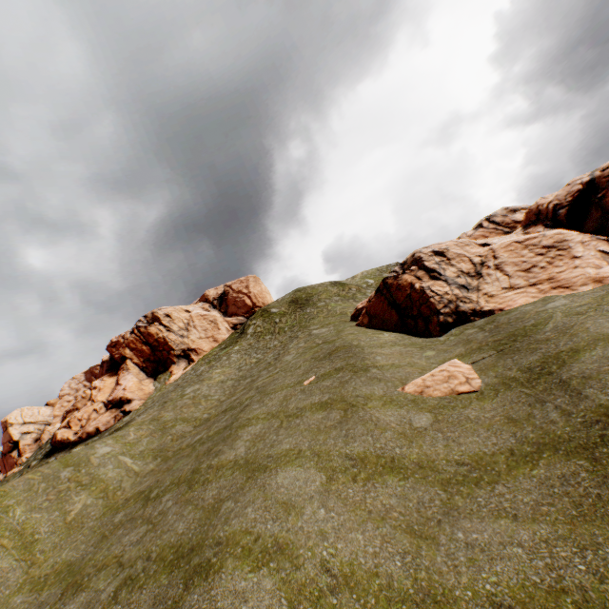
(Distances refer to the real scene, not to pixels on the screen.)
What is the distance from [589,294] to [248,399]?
17.9 metres

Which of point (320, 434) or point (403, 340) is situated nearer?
point (320, 434)

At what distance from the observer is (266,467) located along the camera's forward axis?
1041 centimetres

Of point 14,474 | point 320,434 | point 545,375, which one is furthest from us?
point 14,474

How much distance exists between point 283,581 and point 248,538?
1.54 meters

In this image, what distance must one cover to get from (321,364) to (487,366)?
31.1 ft

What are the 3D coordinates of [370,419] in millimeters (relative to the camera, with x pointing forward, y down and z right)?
(11164, 4204, 2425)

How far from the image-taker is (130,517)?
12.5 metres

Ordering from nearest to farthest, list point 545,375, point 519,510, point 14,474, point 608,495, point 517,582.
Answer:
1. point 517,582
2. point 608,495
3. point 519,510
4. point 545,375
5. point 14,474

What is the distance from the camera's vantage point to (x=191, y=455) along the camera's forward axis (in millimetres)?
15305

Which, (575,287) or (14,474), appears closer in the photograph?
(575,287)

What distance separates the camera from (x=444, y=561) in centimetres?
600

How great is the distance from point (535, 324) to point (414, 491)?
9111 mm

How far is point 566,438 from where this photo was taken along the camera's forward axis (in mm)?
7070

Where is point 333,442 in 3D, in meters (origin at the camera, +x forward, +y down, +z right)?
(10.58, 4.81, 1.01)

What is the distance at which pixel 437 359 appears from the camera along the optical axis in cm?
1466

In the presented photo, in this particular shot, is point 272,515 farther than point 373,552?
Yes

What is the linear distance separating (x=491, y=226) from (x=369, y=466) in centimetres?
4140

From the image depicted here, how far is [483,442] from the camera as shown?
8.47 metres

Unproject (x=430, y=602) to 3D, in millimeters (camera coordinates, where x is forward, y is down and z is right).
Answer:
(5441, 5331, 2253)

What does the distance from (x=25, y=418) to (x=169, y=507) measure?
50.9 meters

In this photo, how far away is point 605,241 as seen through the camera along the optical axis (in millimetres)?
15688

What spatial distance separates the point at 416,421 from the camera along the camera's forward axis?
10.5 metres
